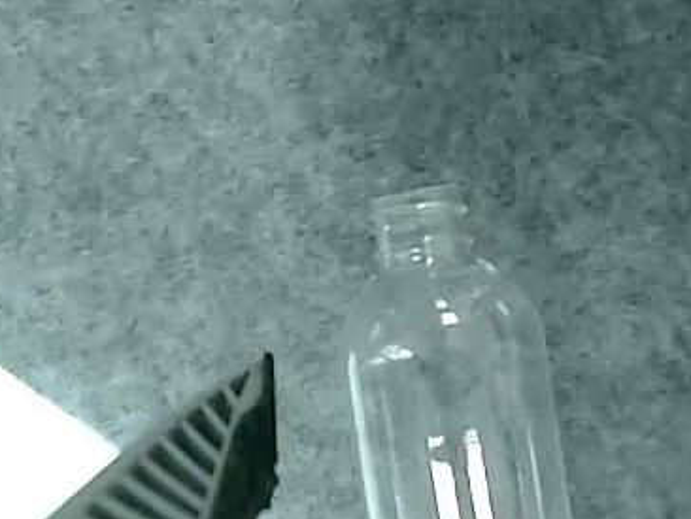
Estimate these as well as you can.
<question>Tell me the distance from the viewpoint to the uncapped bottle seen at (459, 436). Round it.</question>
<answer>21 cm.</answer>
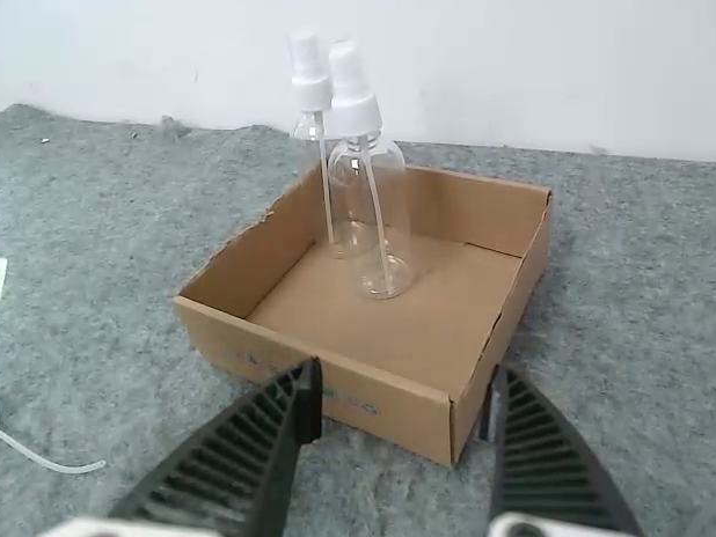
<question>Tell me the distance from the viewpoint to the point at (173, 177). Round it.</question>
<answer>59 cm.</answer>
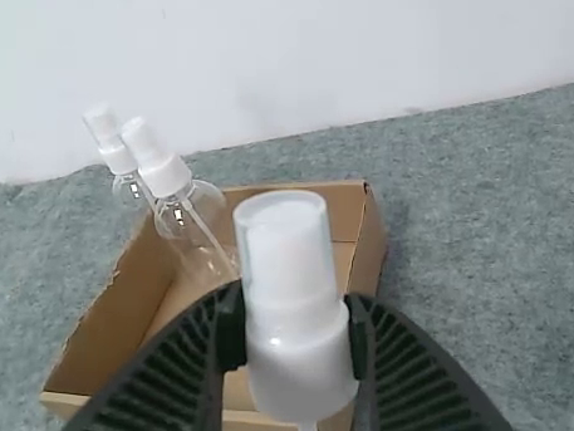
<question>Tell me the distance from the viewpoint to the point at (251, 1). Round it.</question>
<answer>53 cm.</answer>
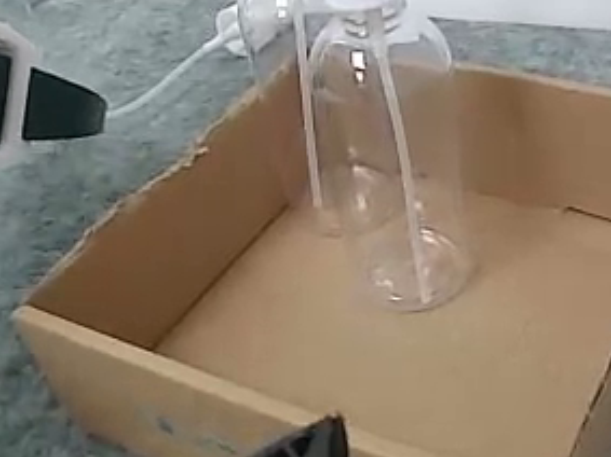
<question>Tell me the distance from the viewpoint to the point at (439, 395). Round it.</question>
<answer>37 cm.</answer>
